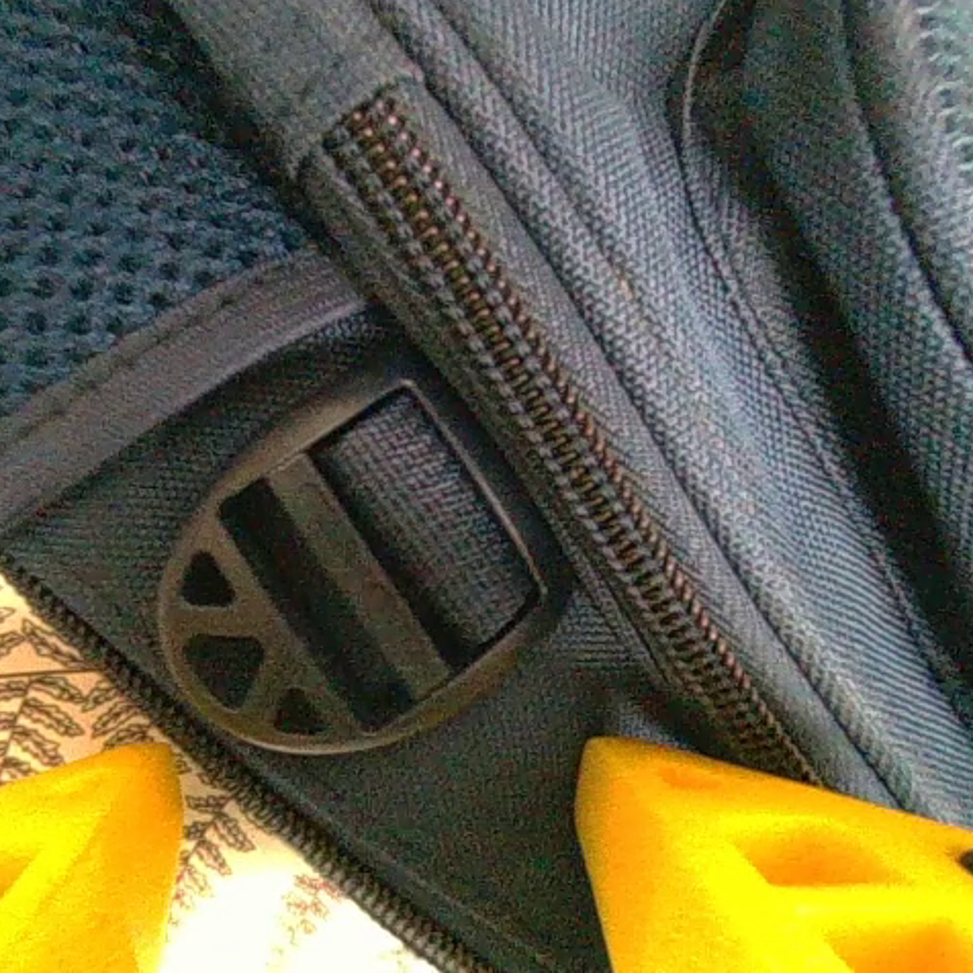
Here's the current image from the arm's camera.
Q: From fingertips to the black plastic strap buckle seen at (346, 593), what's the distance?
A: Around 1.1 inches.
